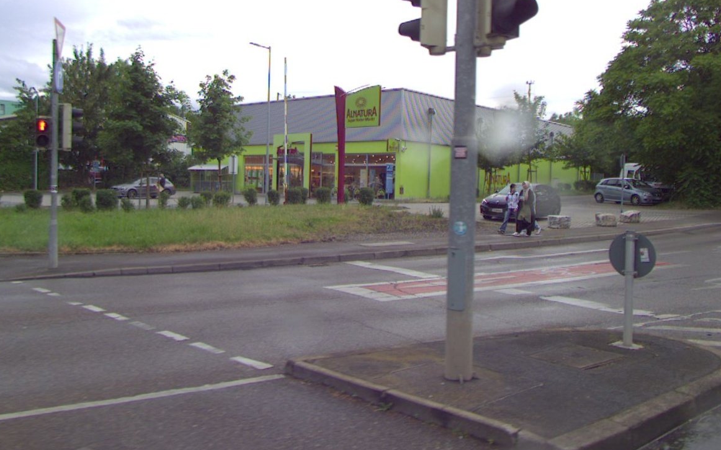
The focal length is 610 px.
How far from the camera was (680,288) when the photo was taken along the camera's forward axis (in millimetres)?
10668

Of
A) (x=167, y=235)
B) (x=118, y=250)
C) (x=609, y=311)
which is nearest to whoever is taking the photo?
(x=609, y=311)

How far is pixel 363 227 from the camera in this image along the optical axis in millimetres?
18456

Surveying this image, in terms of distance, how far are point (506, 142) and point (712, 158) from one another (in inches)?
446

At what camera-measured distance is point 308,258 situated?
45.7 feet

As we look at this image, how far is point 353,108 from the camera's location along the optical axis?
27206 mm

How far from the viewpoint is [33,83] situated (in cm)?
4854

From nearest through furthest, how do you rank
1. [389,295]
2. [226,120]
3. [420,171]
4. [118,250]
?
1. [389,295]
2. [118,250]
3. [226,120]
4. [420,171]

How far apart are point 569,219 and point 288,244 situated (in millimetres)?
13230

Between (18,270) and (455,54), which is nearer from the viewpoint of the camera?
(455,54)

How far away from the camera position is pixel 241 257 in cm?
1297

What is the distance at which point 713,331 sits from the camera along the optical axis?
7.38 m

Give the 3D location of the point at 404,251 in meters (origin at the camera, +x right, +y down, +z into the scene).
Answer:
(1.07, 0.63, 15.34)

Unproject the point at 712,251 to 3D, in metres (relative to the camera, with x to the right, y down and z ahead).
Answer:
(8.69, 0.61, 16.11)

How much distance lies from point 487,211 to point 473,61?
818 inches

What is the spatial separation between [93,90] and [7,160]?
29.5 ft

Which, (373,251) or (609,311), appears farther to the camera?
(373,251)

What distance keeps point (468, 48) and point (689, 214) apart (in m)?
27.0

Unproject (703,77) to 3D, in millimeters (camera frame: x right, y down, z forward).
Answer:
(20793, -8662, 38755)

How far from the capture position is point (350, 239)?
1636 cm

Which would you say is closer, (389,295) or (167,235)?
(389,295)

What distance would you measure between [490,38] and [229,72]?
2519 cm

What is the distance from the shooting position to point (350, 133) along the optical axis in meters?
45.5
